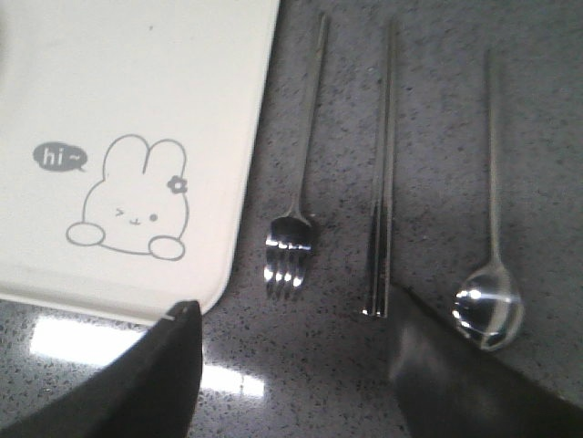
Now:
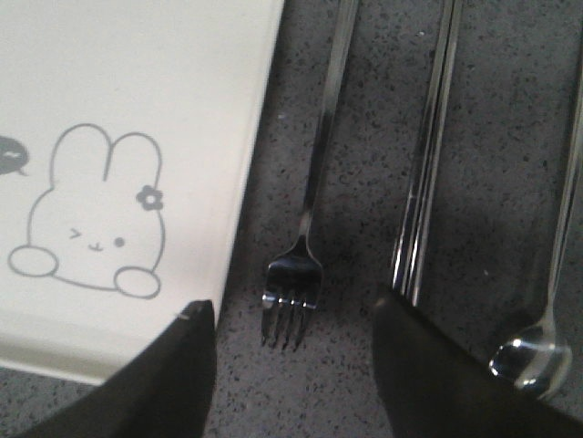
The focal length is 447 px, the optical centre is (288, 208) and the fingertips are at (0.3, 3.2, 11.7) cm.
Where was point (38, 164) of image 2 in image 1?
[94, 163]
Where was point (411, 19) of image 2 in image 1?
[362, 60]
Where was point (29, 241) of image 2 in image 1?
[83, 219]
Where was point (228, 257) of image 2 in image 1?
[236, 229]
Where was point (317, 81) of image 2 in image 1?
[299, 102]
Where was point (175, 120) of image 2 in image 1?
[196, 130]
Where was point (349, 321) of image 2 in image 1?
[337, 277]
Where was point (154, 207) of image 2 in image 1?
[180, 191]
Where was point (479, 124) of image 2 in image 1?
[421, 126]
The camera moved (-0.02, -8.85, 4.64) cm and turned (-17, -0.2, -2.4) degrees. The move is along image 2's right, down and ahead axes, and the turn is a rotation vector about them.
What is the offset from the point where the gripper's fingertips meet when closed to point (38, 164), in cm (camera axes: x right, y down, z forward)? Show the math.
Same point in image 1: (94, 163)
Lens distortion: small
Corrected for the turn = (94, 163) rotated by (17, 0.2, 2.4) degrees = (85, 12)
Disparity in y = 12 - 164 = -152 px
Pixels from centre = 12 - 208 = -196 px
Depth = (focal length · move down - pixels from centre · move ahead) / disparity = (447 · (-8.85) - (-196) · 4.64) / (-152) = (-3955.95 - (-909.44)) / (-152) = -3046.51 / (-152) = 20.0 cm
Right of the camera ≈ -11.0 cm
Down from the camera ≈ -1.9 cm
From the fingertips = (right, down, depth) - fingertips = (-11.0, -1.9, 20.0) - (0.3, 3.2, 11.7) = (-11.3, -5.1, 8.3) cm
Between the fingers? no
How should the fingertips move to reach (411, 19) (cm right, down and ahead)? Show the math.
Same point in image 1: (362, 60)
Lens distortion: small
Corrected for the turn = (362, 60) rotated by (17, 0.2, 2.4) degrees = (386, -105)
Disparity in y = -105 - 19 = -124 px
Pixels from centre = -105 - 208 = -313 px
Depth = (focal length · move down - pixels from centre · move ahead) / disparity = (447 · (-8.85) - (-313) · 4.64) / (-124) = (-3955.95 - (-1452.32)) / (-124) = -2503.63 / (-124) = 20.2 cm
Right of the camera ≈ 5.5 cm
Down from the camera ≈ -8.4 cm
From the fingertips = (right, down, depth) - fingertips = (5.5, -8.4, 20.2) - (0.3, 3.2, 11.7) = (5.2, -11.6, 8.5) cm
Between the fingers? no
